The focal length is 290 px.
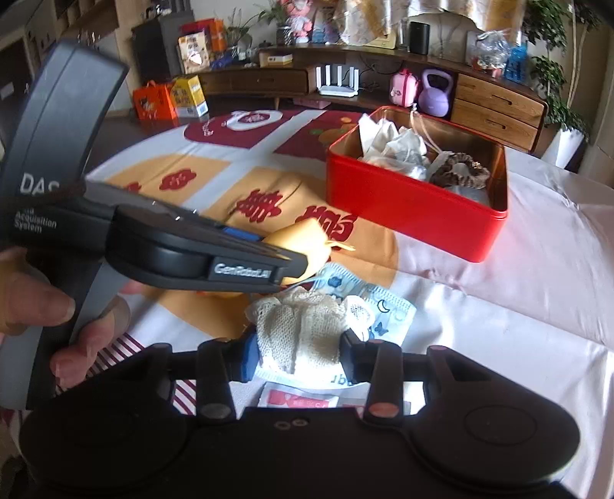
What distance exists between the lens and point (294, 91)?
1.544 m

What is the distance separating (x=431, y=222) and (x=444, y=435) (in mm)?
226

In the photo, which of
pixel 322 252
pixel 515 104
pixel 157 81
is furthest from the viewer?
pixel 157 81

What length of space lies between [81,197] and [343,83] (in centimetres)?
187.3

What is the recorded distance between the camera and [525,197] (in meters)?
0.306

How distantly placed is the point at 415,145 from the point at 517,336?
228mm

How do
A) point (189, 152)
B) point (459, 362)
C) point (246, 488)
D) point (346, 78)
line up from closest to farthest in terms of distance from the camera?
point (246, 488), point (459, 362), point (189, 152), point (346, 78)

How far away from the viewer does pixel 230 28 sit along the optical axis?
1583mm

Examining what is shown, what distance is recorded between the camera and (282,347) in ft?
0.418

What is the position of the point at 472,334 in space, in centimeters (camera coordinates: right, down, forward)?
(13.3, 5.7, 18.8)

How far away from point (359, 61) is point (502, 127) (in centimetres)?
94.6

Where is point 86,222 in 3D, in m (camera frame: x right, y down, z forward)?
(-0.072, -0.013, 0.076)

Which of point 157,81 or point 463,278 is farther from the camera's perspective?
point 157,81

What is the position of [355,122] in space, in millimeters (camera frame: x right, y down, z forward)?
(95, -243, 451)

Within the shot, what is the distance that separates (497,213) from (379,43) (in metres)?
1.687

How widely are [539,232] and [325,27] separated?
184.1 cm

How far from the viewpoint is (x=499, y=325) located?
0.189 metres

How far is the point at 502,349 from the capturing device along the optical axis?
0.177m

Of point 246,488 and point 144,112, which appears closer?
point 246,488

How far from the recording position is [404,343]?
19.1 cm

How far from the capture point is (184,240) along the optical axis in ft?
0.292

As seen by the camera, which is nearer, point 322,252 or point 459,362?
point 459,362

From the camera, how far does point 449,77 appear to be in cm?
109.8
